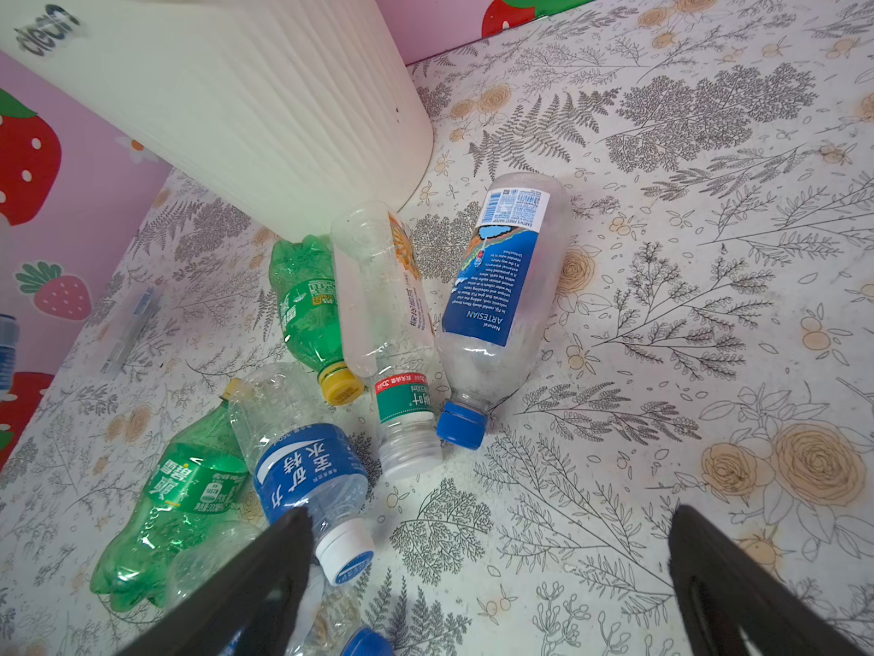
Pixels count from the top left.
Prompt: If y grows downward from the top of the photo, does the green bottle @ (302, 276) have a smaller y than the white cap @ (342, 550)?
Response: yes

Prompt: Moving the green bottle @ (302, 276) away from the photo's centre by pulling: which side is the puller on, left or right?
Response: left

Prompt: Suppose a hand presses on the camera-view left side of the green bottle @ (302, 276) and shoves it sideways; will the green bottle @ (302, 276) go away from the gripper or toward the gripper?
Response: toward the gripper

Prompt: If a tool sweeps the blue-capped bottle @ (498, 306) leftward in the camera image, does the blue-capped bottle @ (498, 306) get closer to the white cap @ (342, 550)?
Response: yes

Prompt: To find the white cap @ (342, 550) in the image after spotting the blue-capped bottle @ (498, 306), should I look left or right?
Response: left

